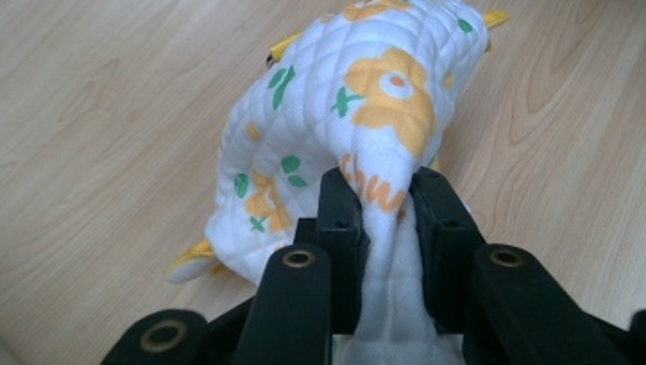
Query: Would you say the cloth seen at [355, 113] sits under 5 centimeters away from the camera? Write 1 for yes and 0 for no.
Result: 0
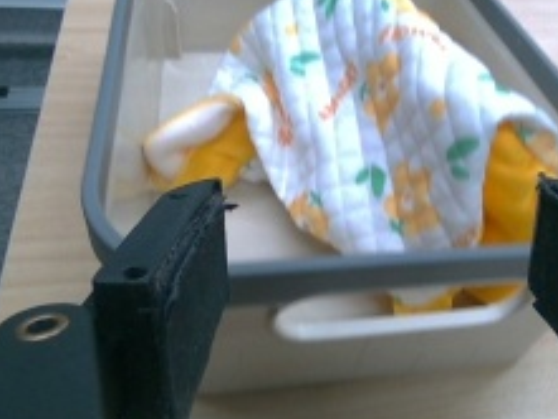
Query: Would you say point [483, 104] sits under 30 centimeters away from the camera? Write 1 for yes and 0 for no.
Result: 1
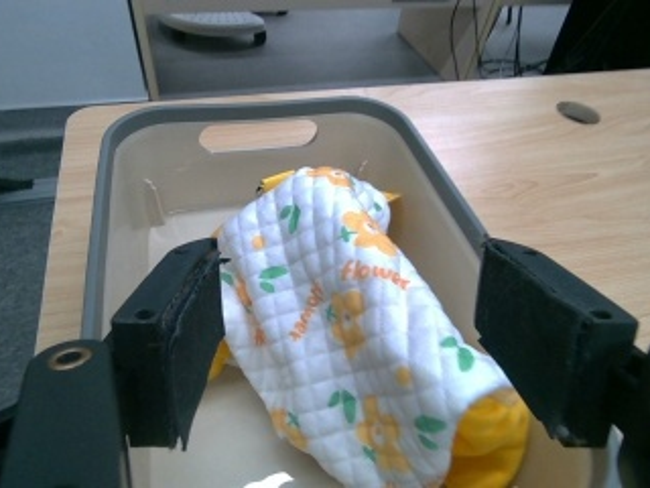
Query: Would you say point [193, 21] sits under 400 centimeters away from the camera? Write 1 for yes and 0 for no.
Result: 1
